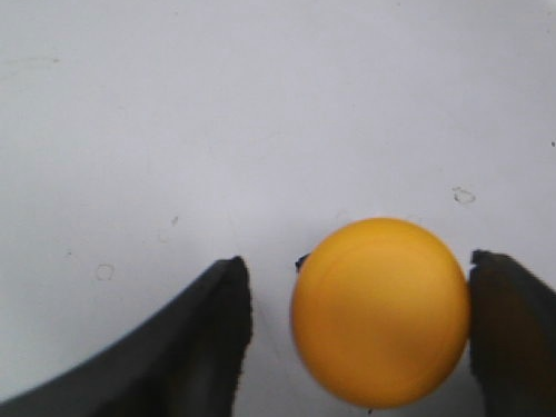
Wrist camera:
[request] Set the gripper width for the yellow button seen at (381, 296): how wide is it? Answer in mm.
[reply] 39 millimeters
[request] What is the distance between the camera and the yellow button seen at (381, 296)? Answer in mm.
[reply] 118 millimeters
